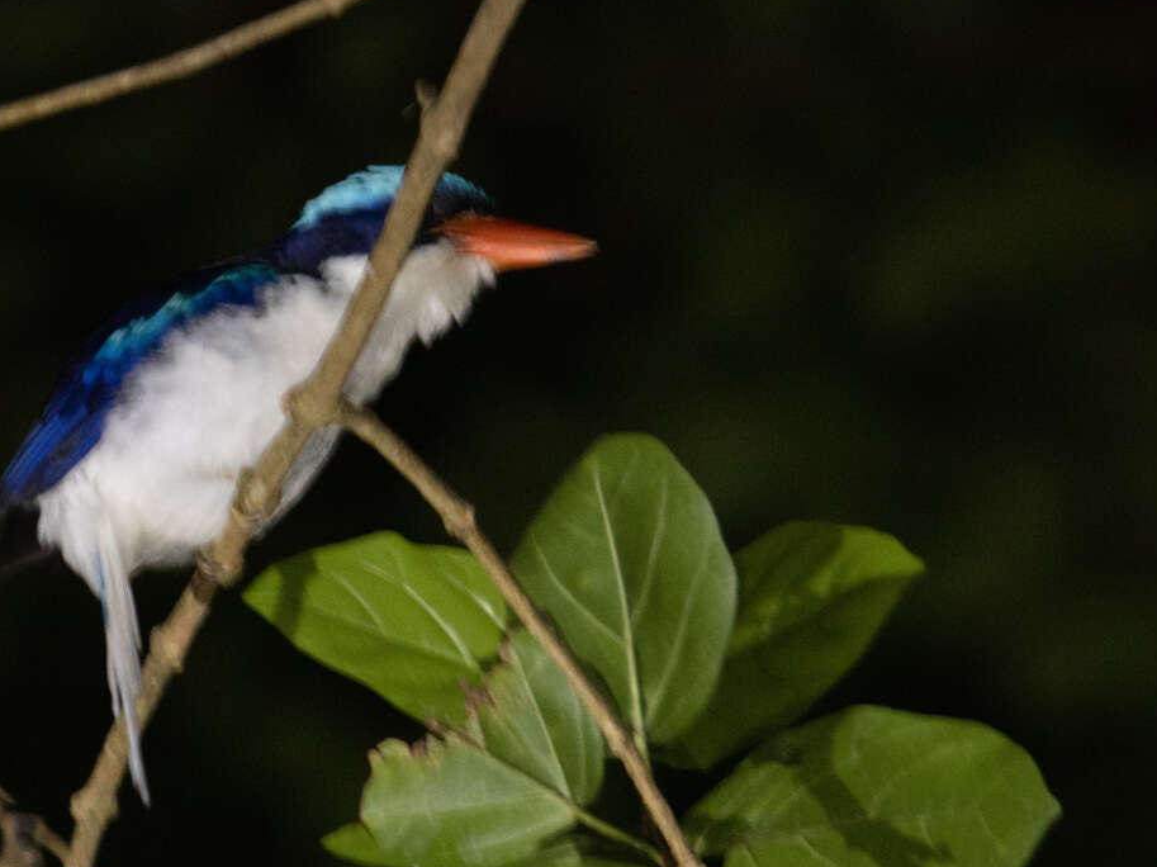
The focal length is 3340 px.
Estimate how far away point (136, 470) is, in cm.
104.4
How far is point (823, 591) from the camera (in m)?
0.80
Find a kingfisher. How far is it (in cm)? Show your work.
Pixel: (228, 391)
Edges: (37, 552), (468, 183)
Size in the image = √((468 - 37)² + (552 - 183)²) = 567 px
Real size ≈ 17.9 cm
Depth = focal length × real size / size in the image = 3340 × 17.9 / 567 = 105.4 cm
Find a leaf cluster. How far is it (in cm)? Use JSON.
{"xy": [768, 818], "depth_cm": 78.7}
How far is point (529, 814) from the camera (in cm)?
80.3
